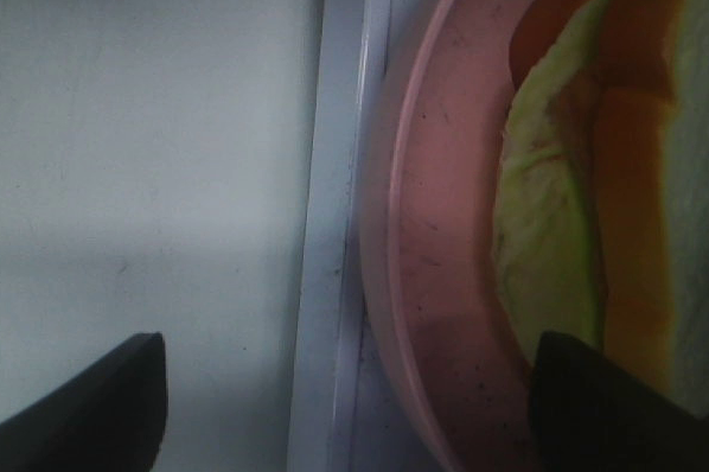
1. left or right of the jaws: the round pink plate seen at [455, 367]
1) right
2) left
1
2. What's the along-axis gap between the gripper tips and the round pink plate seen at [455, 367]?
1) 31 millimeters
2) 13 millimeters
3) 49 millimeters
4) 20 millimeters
3
